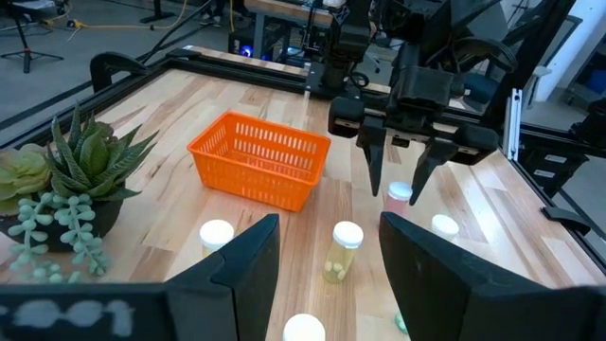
Query: Splitting the image down the middle, would the right piece hold less or more of the potted succulent than the left piece?
(A) less
(B) more
Result: A
Query: If a tag for the gripper must sit beside it facing the potted succulent, should it go on the gripper's right or left side?
(A) right
(B) left
Result: B
